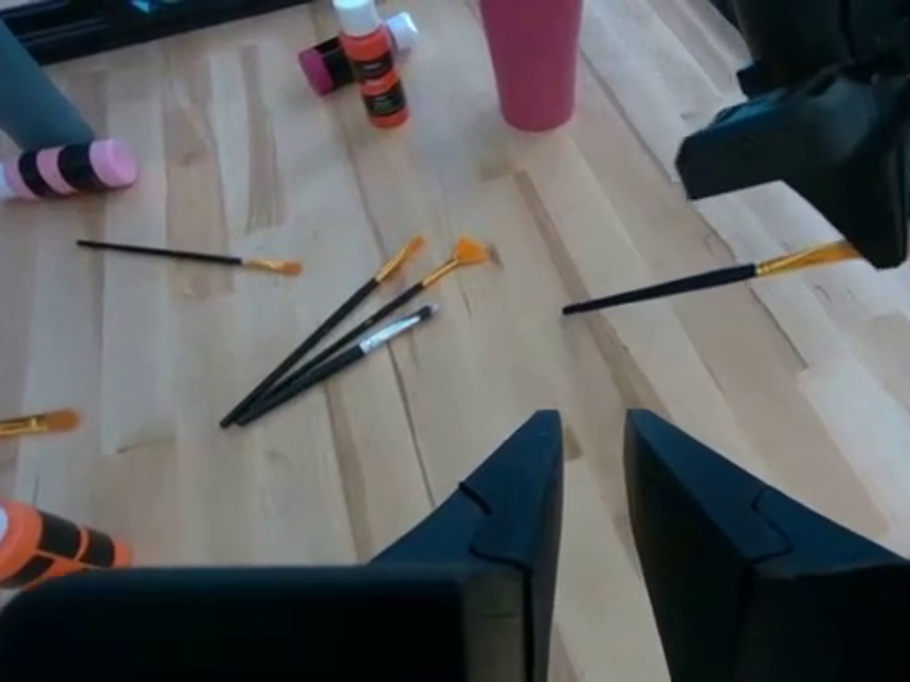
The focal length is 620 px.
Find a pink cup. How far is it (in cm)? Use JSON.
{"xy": [531, 88], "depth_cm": 45.0}
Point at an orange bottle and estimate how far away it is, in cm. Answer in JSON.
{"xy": [366, 44], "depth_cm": 43.3}
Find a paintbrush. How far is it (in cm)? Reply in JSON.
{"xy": [260, 264], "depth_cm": 42.2}
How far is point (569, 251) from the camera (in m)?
0.418
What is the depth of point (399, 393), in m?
0.369
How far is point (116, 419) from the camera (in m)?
0.367
